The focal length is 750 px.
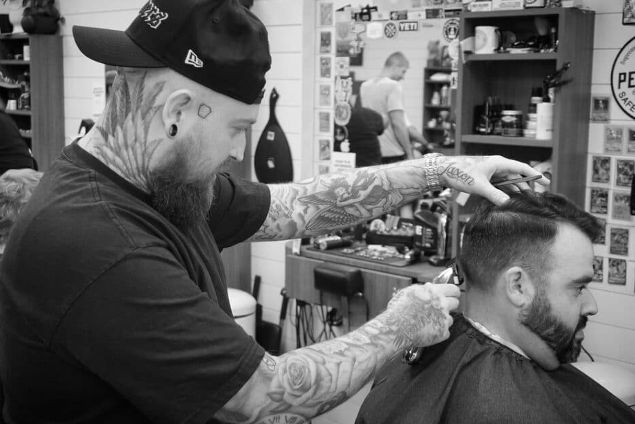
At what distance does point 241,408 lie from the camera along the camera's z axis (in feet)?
4.06

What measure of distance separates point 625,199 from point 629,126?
0.29 metres

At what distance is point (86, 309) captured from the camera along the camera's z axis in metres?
1.17

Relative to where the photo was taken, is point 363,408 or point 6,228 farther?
point 6,228

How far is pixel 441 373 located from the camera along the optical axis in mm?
1945

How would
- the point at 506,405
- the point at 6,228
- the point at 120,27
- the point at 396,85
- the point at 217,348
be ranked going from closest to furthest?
the point at 217,348
the point at 506,405
the point at 6,228
the point at 396,85
the point at 120,27

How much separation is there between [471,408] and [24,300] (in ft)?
3.54

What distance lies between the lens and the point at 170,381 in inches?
46.3

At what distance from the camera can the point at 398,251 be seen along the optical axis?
3552 millimetres

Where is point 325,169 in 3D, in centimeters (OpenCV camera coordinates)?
(4, -23, 401)

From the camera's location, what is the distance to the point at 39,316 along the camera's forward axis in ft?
3.94

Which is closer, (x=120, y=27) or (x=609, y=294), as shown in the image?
(x=609, y=294)

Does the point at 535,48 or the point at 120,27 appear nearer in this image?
the point at 535,48

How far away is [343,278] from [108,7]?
2854 millimetres

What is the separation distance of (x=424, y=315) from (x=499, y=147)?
1950 mm

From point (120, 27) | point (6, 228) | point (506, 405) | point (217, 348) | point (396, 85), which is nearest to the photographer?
point (217, 348)

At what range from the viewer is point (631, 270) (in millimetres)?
3022

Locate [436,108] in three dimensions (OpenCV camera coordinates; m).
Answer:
(0.55, -0.48, 3.48)

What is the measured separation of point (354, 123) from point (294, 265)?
793mm

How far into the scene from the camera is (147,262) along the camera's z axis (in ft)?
3.94

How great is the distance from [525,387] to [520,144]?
4.38 feet

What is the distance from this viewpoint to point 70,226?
1206mm

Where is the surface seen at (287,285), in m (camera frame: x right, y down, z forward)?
(-0.15, 0.36, 3.71)
